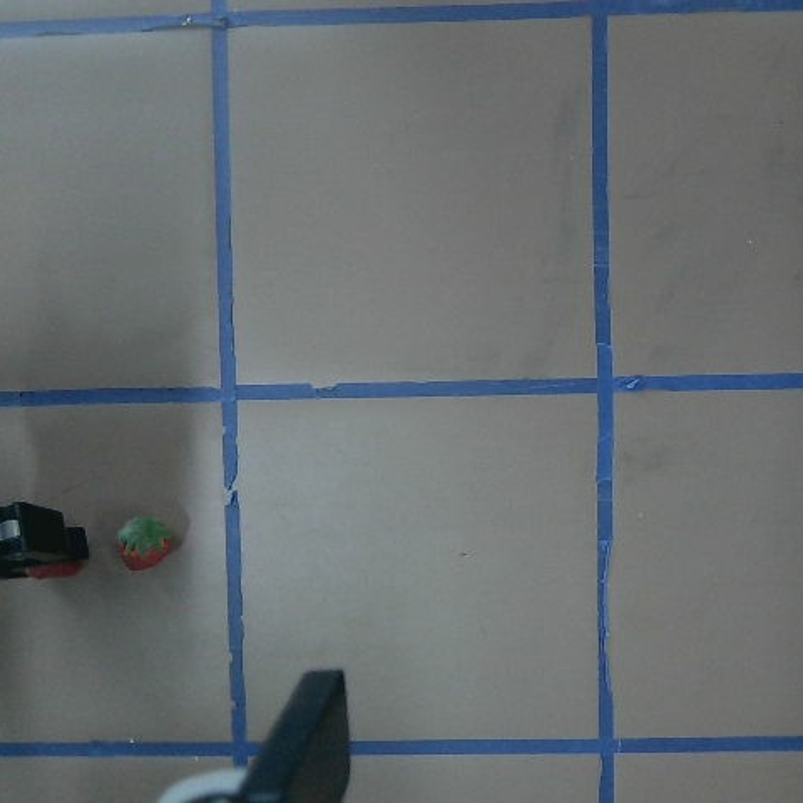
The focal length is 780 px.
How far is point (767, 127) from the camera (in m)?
0.492
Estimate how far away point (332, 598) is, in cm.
51.1
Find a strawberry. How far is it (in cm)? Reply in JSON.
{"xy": [146, 539], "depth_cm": 48.4}
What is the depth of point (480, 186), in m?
0.497
